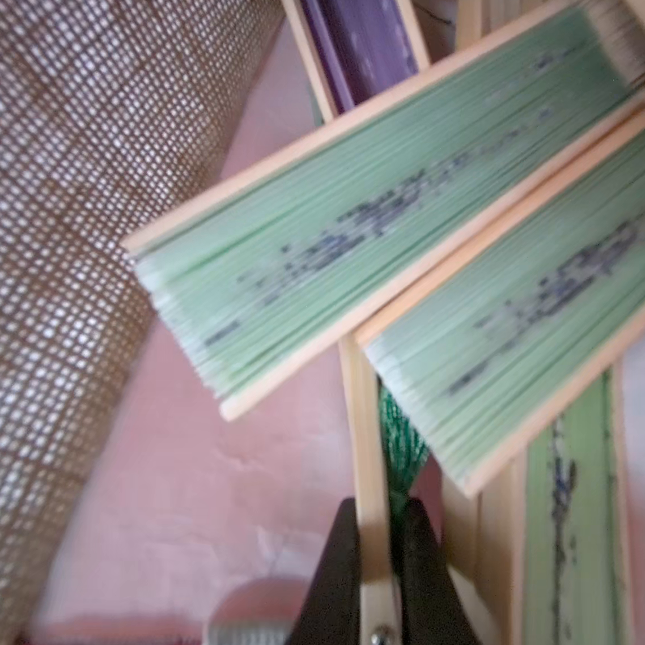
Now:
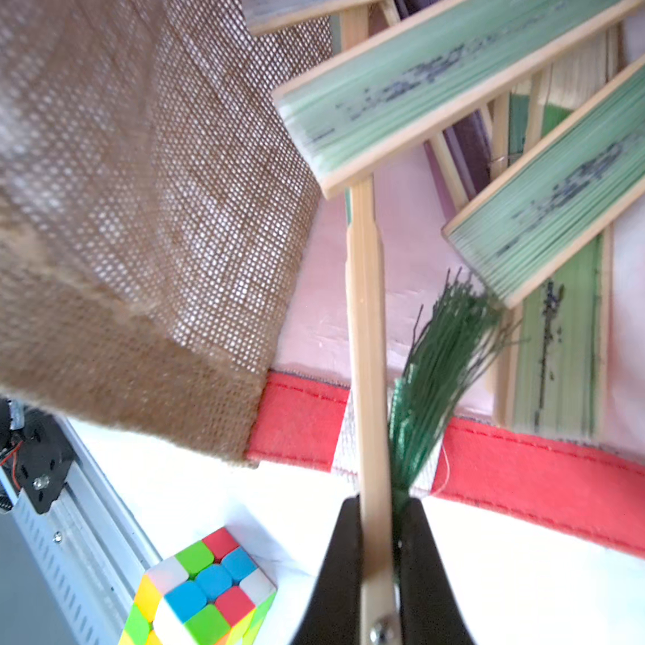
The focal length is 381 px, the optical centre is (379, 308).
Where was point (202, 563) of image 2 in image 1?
out of view
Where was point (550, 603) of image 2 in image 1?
out of view
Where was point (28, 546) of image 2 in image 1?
out of view
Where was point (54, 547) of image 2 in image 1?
out of view
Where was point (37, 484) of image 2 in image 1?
out of view
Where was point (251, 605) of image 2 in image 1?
out of view
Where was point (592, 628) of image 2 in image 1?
out of view
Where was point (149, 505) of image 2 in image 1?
out of view
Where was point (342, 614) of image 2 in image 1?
on the gripper
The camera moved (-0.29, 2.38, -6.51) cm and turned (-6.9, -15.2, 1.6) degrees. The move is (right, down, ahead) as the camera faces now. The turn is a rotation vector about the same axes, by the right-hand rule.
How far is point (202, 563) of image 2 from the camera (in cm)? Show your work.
Same point in image 1: out of view, so can't triangulate
Depth ≈ 23.3 cm
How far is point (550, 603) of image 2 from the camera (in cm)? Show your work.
Same point in image 1: out of view, so can't triangulate
Depth ≈ 17.5 cm
